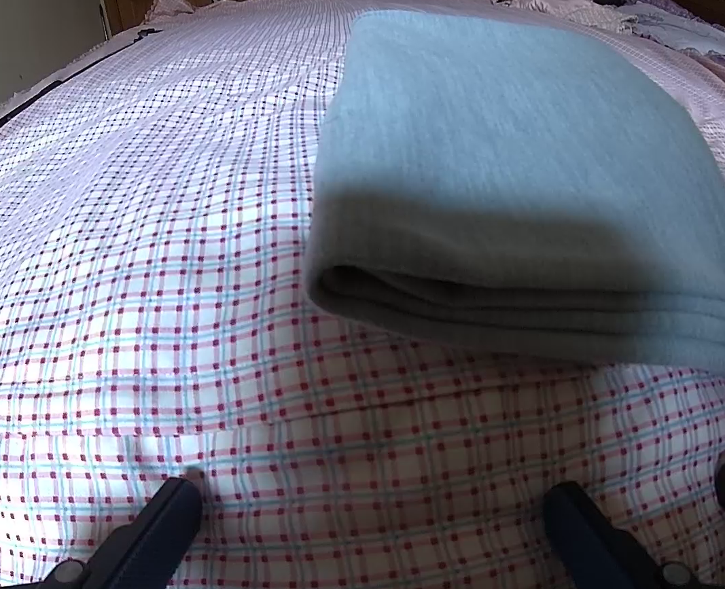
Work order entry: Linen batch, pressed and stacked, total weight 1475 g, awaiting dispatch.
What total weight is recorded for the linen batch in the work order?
1475 g

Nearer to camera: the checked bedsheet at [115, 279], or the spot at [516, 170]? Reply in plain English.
Between the checked bedsheet at [115, 279] and the spot at [516, 170], the one more in the foreground is the spot at [516, 170].

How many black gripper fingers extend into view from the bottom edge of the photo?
Two black gripper fingers are visible.

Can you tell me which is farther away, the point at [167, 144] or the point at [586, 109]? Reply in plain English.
Depth comparison of the point at [167, 144] and the point at [586, 109]: the farther is the point at [167, 144].

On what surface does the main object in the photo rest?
It rests on what appears to be a bed covered with a checked sheet.

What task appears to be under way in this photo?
The task appears to be folding or handling a piece of fabric.

